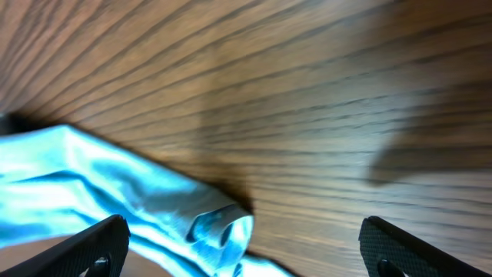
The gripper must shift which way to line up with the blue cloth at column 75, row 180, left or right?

left

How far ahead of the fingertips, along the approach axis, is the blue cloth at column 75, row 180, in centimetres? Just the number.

9.7

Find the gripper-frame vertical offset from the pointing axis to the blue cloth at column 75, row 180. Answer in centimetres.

down 4.5

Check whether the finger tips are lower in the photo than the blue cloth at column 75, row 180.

yes

